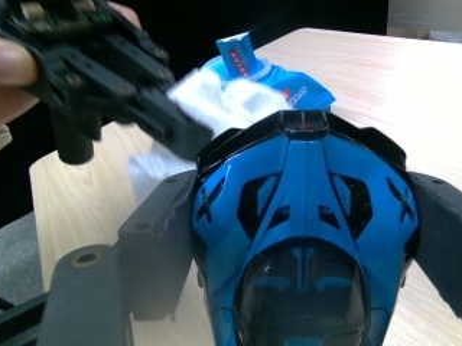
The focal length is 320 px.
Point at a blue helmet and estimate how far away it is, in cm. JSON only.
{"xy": [305, 224], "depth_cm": 7.2}
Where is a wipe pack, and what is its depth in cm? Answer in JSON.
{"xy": [237, 64], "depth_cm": 36.1}
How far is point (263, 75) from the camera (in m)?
0.36
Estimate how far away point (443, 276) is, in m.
0.07
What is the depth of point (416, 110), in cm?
35.8
